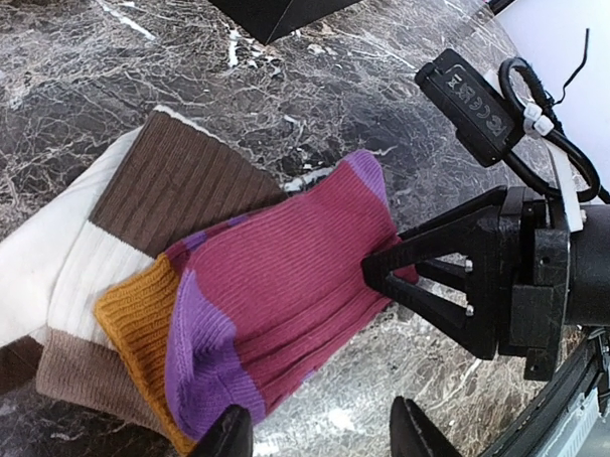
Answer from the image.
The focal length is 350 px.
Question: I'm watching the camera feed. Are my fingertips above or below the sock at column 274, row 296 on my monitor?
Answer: Below

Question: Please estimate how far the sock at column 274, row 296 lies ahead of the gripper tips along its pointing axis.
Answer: Approx. 0.061 m

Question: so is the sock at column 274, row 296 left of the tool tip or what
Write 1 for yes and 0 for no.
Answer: 1

